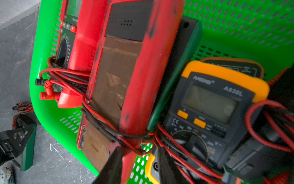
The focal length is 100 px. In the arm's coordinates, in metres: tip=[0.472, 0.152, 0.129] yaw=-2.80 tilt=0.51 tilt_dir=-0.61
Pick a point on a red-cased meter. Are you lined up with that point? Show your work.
Red-cased meter: at (135, 71)
Where the gripper would land: (143, 149)
Offset right in the picture ≈ -0.005 m
Offset up in the picture ≈ 0.067 m
Picture right, in the arm's axes = (cos(yaw), sin(yaw)) = (cos(-2.80), sin(-2.80)) = (-0.942, -0.335)
Picture up, in the arm's axes = (-sin(yaw), cos(yaw)) = (0.335, -0.942)
Move = offset right × picture right + offset up × picture up = -0.005 × (-0.942, -0.335) + 0.067 × (0.335, -0.942) = (0.027, -0.061) m
New position = tip + move = (0.472, 0.152) + (0.027, -0.061) = (0.499, 0.091) m
Distance to move = √(0.027² + (-0.061)²) = 0.067 m
Lined up (within 0.02 m)? 0.067 ≥ 0.02, so no
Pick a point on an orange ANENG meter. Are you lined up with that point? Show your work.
Orange ANENG meter: at (223, 95)
Where the gripper would land: (143, 149)
Offset right in the picture ≈ 0.069 m
Offset up in the picture ≈ 0.048 m
Picture right, in the arm's axes = (cos(yaw), sin(yaw)) = (cos(-2.80), sin(-2.80)) = (-0.942, -0.335)
Picture up, in the arm's axes = (-sin(yaw), cos(yaw)) = (0.335, -0.942)
Move = offset right × picture right + offset up × picture up = 0.069 × (-0.942, -0.335) + 0.048 × (0.335, -0.942) = (-0.049, -0.068) m
New position = tip + move = (0.472, 0.152) + (-0.049, -0.068) = (0.423, 0.084) m
Distance to move = √((-0.049)² + (-0.068)²) = 0.084 m
Lined up (within 0.02 m)? 0.084 ≥ 0.02, so no
